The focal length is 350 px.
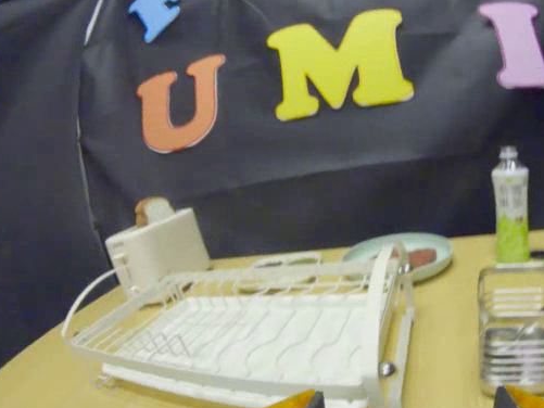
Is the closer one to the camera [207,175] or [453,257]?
[453,257]

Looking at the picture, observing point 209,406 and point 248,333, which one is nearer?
point 209,406

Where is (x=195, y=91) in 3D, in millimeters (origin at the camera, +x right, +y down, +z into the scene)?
(-257, -380, 983)

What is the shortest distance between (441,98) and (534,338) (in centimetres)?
70.9

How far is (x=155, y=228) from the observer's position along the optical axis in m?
0.689

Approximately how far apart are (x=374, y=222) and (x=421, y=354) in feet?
1.828

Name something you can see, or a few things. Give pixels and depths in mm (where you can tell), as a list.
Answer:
- white dish rack [250,336]: 427 mm
- wire basket [518,336]

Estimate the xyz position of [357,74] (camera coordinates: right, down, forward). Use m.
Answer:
(0.180, -0.374, 0.802)

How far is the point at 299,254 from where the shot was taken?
79.3 centimetres

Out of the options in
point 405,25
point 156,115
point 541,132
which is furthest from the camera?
point 156,115

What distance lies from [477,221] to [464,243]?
158mm

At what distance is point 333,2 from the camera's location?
0.801m

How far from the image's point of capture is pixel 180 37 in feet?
3.242

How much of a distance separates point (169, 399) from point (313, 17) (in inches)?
38.36

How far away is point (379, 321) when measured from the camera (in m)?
0.222

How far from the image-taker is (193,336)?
0.462 metres

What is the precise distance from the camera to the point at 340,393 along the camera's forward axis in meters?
0.195

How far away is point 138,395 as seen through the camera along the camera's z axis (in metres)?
0.341
